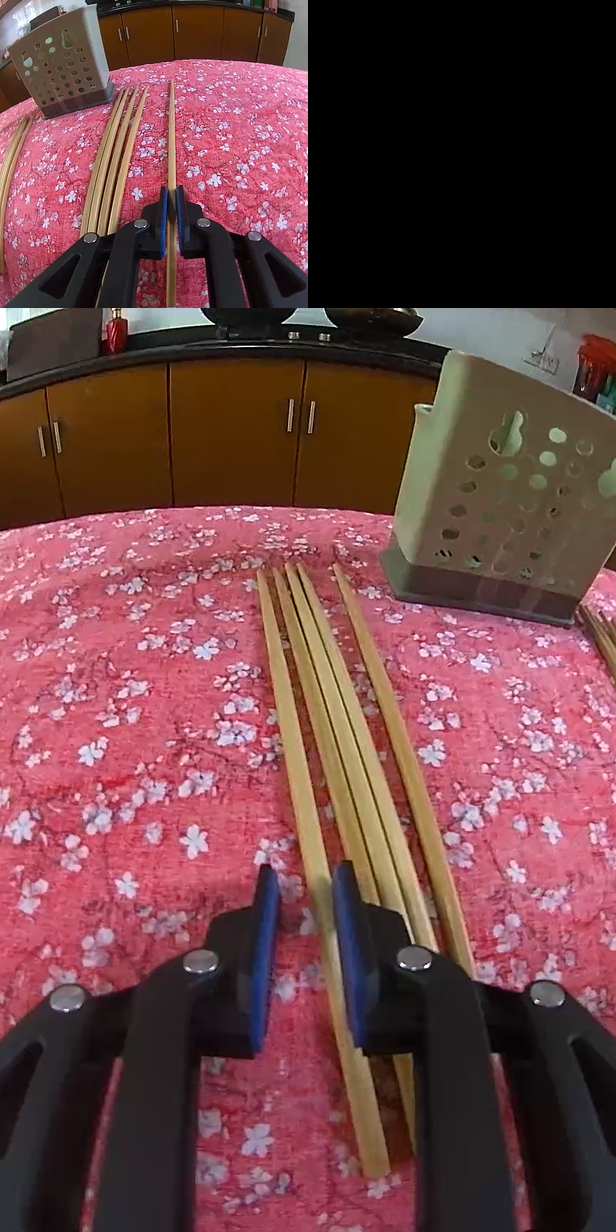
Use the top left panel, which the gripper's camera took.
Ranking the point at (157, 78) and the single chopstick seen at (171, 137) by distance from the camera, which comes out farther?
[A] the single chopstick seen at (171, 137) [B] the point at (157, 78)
[B]
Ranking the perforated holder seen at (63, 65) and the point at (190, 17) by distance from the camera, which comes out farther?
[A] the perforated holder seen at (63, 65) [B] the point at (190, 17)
[B]
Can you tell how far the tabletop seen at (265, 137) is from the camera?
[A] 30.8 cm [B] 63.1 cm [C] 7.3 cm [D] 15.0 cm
[D]
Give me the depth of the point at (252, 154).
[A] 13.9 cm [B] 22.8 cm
[A]
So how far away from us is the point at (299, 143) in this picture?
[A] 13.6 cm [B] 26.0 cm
[A]
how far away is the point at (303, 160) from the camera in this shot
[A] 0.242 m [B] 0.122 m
[B]
